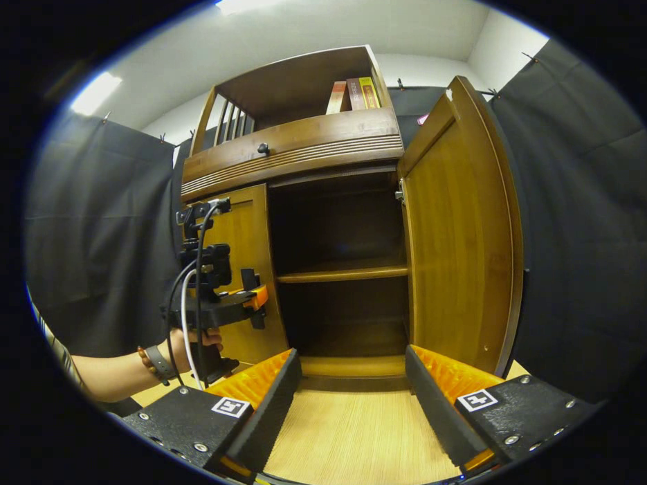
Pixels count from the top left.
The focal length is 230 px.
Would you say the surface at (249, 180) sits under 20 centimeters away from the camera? No
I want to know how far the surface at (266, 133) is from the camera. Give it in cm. 45.8 centimeters
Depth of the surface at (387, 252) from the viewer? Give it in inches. 30.2 inches
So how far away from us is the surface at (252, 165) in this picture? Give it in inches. 18.3 inches
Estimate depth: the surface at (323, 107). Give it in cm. 82.1 centimeters
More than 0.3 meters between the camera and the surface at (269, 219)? Yes
